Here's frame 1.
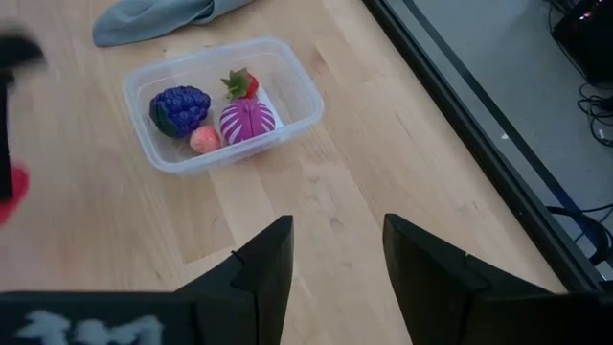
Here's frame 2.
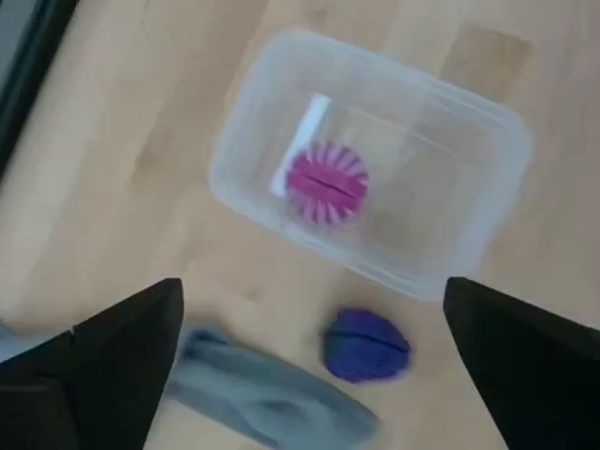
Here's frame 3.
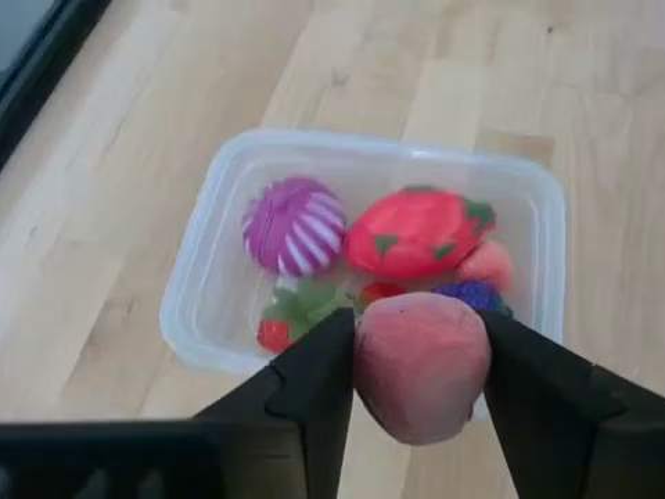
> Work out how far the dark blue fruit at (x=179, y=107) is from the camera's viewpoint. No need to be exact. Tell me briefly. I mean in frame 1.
Roughly 295 millimetres from the viewpoint.
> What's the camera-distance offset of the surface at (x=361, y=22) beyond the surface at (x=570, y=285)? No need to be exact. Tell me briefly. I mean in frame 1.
Something like 131 millimetres.
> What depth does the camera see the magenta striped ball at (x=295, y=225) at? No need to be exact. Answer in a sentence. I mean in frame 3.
It's 224 millimetres away.
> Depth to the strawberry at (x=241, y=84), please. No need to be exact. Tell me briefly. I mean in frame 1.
Around 336 millimetres.
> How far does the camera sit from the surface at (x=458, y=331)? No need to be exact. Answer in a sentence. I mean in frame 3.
Its depth is about 84 millimetres.
